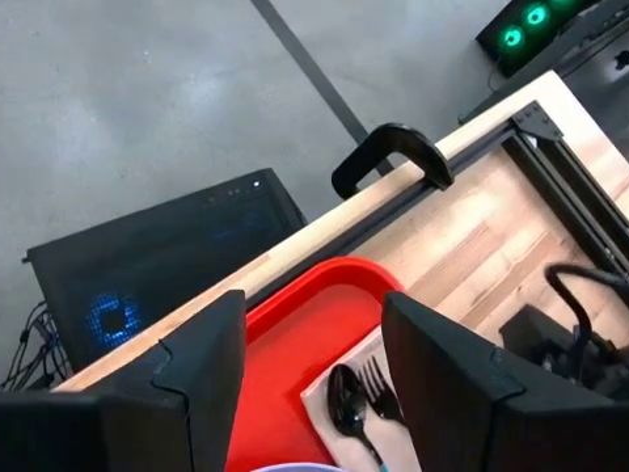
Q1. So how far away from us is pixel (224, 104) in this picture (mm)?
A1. Estimated at 1430 millimetres.

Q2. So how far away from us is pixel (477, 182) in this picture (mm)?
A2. Estimated at 525 millimetres.

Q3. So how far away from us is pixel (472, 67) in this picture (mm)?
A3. Estimated at 1965 millimetres.

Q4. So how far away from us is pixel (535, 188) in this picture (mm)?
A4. Estimated at 558 millimetres.

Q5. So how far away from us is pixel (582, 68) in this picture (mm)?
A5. Estimated at 1949 millimetres.

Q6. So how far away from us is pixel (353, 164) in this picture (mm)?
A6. Estimated at 529 millimetres.

